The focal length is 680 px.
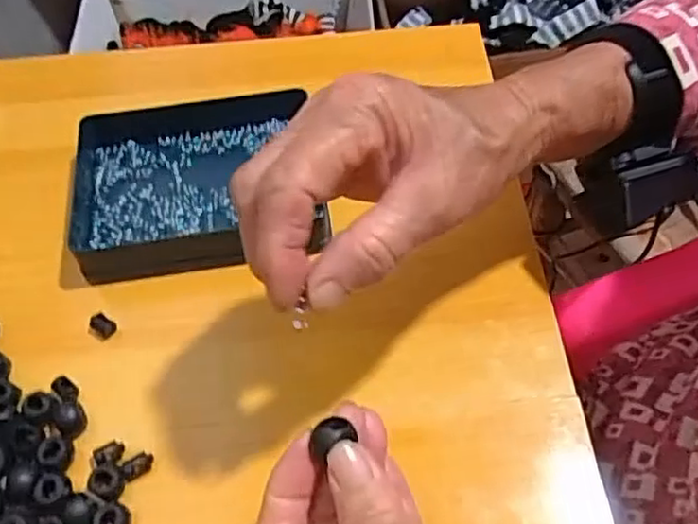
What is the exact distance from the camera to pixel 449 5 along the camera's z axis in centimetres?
107.0

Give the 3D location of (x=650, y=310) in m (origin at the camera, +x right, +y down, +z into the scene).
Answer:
(0.172, 0.028, 0.387)

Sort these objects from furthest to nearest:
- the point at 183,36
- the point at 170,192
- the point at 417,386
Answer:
the point at 183,36 → the point at 170,192 → the point at 417,386

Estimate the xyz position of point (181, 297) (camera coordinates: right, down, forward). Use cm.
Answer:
(-9.8, 2.1, 39.4)

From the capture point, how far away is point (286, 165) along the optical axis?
0.768 ft

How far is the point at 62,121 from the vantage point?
470mm

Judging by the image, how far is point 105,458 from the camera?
336mm

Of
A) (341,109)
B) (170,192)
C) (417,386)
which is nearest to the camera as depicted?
(341,109)

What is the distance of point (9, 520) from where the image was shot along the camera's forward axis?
30.6 cm

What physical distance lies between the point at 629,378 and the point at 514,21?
2.217 ft

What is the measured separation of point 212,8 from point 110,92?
1.963 feet

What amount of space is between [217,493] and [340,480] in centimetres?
11.0

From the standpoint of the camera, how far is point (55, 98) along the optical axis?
19.04 inches

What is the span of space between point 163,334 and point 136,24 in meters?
0.764

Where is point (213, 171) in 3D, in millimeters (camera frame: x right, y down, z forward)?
(-87, -58, 433)

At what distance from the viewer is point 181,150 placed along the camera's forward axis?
44.5cm

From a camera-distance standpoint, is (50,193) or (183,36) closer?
(50,193)

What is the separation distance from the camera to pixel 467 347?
367 millimetres

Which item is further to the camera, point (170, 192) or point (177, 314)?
point (170, 192)

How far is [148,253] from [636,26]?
0.282 meters

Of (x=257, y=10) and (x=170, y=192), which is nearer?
(x=170, y=192)

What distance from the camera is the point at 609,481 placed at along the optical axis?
36.5 cm

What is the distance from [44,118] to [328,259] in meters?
0.324
